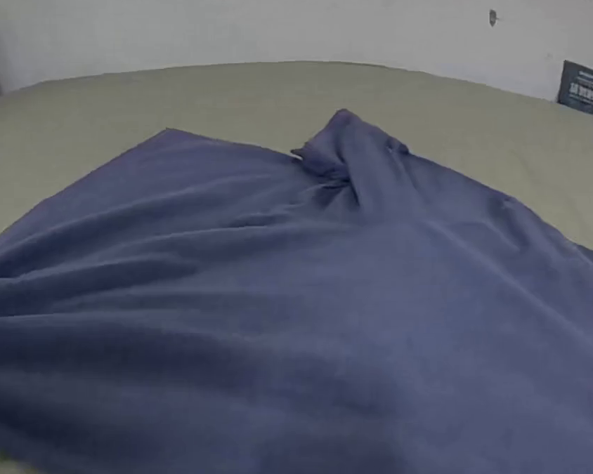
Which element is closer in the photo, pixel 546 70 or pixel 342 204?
pixel 342 204

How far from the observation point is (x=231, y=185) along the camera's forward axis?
12.40 inches

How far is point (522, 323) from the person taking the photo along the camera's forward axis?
0.714 ft

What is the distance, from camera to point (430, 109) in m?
0.607

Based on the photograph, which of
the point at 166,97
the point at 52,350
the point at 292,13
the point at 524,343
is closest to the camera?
the point at 52,350

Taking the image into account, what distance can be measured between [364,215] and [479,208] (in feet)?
0.345

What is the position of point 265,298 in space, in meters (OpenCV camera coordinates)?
(-0.017, 0.034, 0.220)

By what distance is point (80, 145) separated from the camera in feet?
1.573

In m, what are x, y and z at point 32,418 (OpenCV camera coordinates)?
(-0.128, 0.083, 0.150)

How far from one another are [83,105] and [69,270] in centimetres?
61.6

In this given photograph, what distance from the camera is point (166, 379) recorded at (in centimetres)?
17.3

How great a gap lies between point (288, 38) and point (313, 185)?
2.800ft

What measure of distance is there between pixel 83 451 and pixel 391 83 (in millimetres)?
800

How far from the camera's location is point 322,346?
0.631ft

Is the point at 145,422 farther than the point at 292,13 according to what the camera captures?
No

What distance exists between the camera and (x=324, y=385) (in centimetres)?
17.6

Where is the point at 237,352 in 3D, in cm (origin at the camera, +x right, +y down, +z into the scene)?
(-2.8, 5.5, 18.4)

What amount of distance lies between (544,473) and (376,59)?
3.464 ft

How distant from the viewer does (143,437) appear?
150mm

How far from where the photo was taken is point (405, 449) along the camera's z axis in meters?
0.153

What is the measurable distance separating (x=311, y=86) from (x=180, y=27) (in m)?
0.587

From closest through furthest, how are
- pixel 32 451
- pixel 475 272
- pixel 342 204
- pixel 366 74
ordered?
pixel 32 451 < pixel 475 272 < pixel 342 204 < pixel 366 74

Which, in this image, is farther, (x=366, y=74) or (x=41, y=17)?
(x=41, y=17)
